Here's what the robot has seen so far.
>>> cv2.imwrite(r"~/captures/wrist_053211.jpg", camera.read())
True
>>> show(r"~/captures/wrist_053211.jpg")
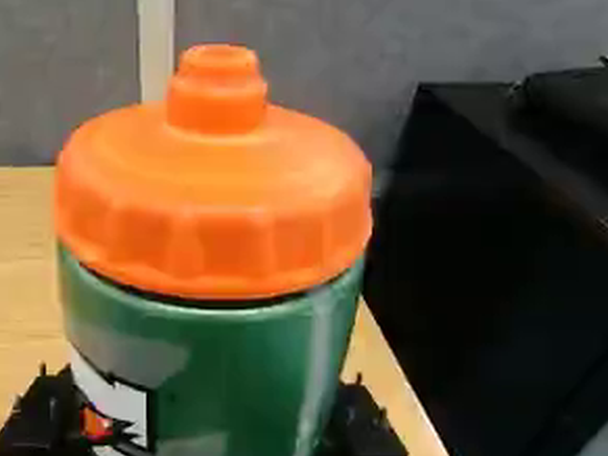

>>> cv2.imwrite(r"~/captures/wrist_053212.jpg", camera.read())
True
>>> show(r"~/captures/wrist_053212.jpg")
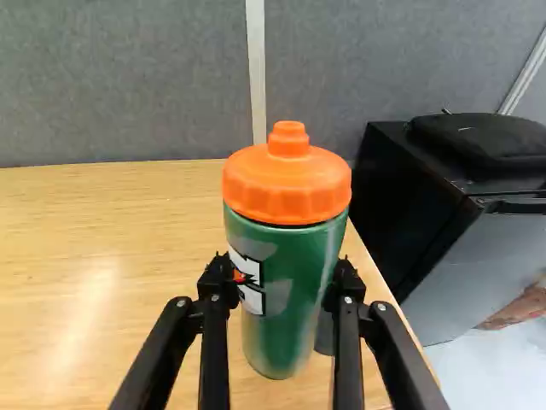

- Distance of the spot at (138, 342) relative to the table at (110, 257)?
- Around 173 millimeters.
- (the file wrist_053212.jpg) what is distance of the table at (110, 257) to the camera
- Around 358 millimeters.
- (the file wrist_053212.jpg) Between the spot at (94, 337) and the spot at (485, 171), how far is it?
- Around 729 millimeters.
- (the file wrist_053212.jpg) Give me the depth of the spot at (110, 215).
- Around 436 millimeters.
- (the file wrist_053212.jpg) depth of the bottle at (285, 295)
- Around 117 millimeters.
